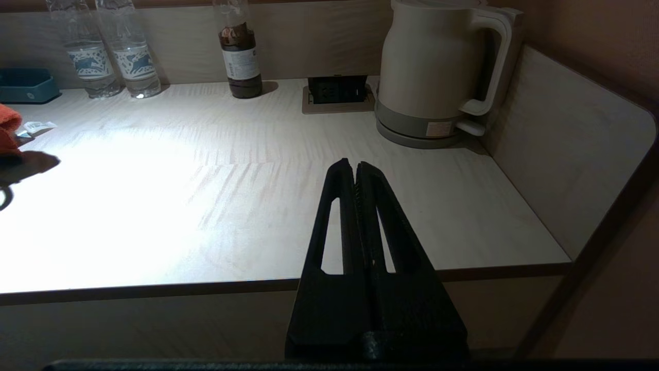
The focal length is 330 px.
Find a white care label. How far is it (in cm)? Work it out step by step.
Position in the image: (241, 62)
Opposite edges: (225, 66), (257, 60)
Size in pixels = √((257 - 225)² + (66 - 60)²) = 33 px
True size ≈ 5.9 cm
Distance = focal length · true size / size in pixels = 330 · 5.9 / 33 = 59.0 cm
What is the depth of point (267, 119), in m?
0.58
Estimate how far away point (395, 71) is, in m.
0.46
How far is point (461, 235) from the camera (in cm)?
36.1
